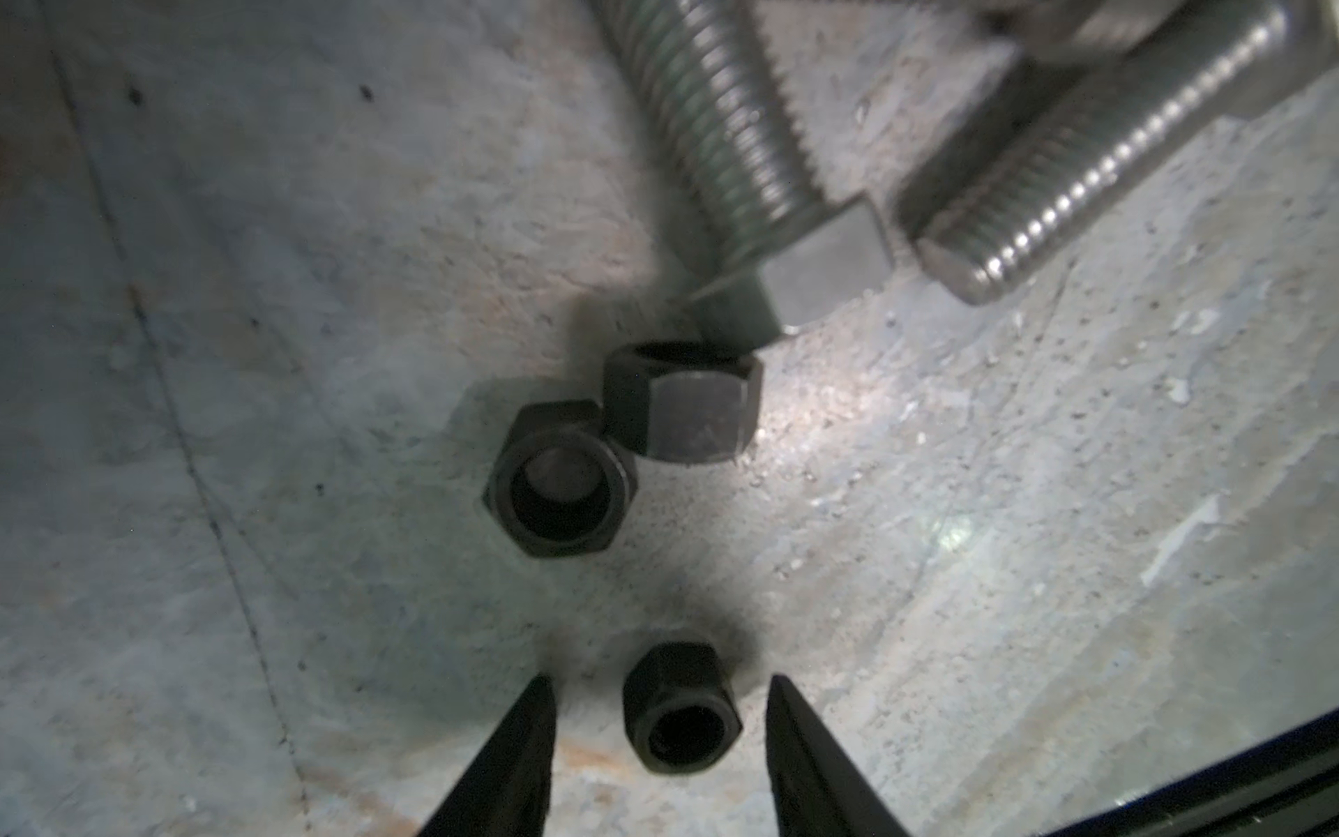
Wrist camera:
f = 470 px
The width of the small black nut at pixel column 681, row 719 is 20 mm.
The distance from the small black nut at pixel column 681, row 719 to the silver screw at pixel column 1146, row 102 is 111 mm.
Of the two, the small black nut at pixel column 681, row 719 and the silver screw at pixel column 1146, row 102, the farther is the small black nut.
